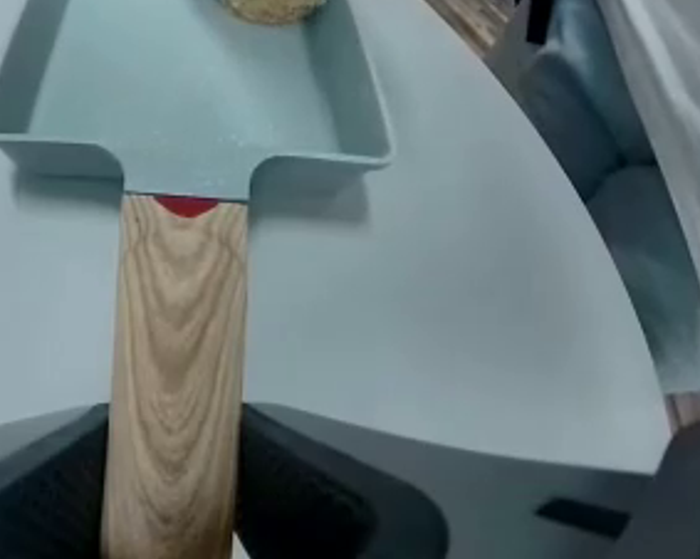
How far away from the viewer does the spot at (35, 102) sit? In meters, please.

0.112 m

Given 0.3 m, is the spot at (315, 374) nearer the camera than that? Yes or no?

yes

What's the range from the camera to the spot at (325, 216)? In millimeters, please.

168 mm

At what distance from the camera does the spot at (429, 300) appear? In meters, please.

0.182 m

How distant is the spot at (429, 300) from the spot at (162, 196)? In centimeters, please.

12.7 cm

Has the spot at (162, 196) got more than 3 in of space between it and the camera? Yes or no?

yes

